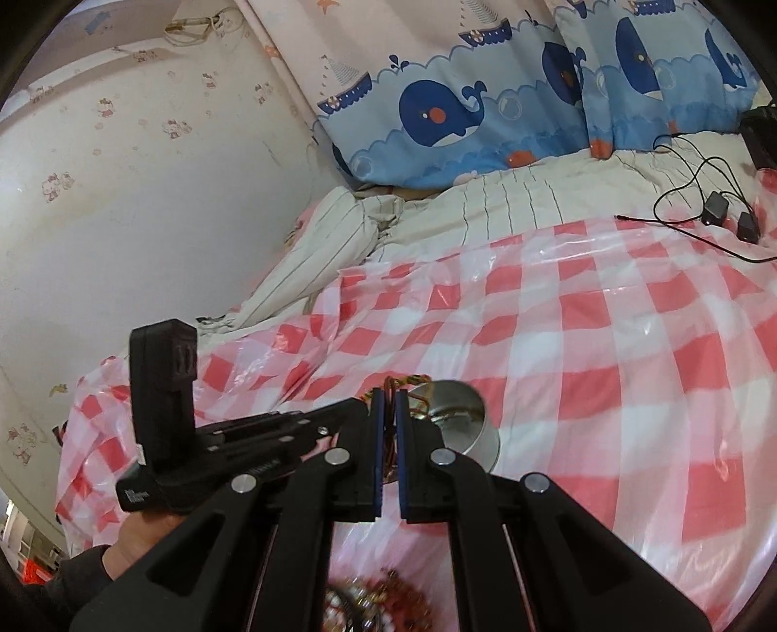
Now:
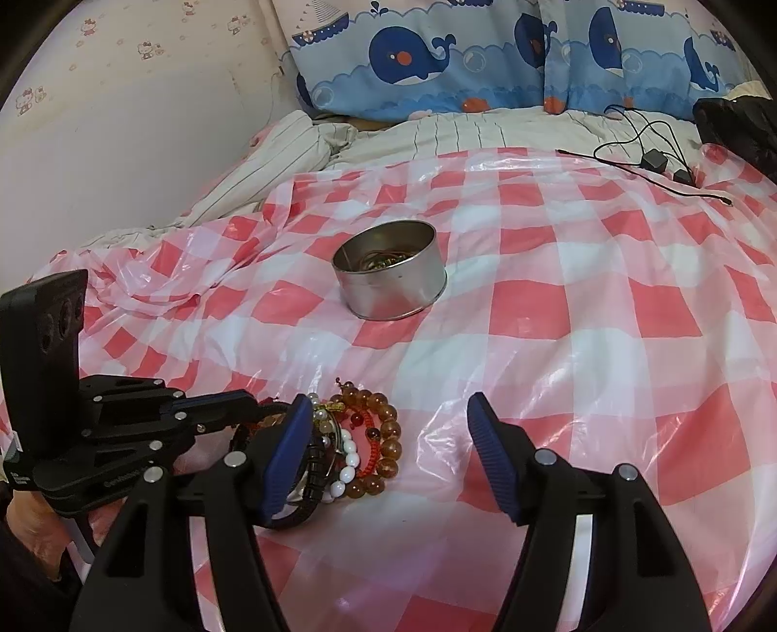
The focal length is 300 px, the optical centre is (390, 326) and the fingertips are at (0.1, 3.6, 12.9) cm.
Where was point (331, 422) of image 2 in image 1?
[375, 607]
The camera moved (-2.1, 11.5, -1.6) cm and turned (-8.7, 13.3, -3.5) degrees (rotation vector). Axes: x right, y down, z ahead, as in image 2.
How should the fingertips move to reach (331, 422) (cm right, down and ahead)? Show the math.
Same point in image 1: (375, 607)
Lens distortion: too large to triangulate
Estimated depth ≈ 17.1 cm
Right of the camera ≈ -3.5 cm
Down from the camera ≈ 5.8 cm
From the fingertips = (right, down, depth) - fingertips = (-3.5, 5.8, 17.1) - (0.1, 3.6, 12.9) = (-3.6, 2.2, 4.2) cm
If I closed now, would that point be between the fingertips? no
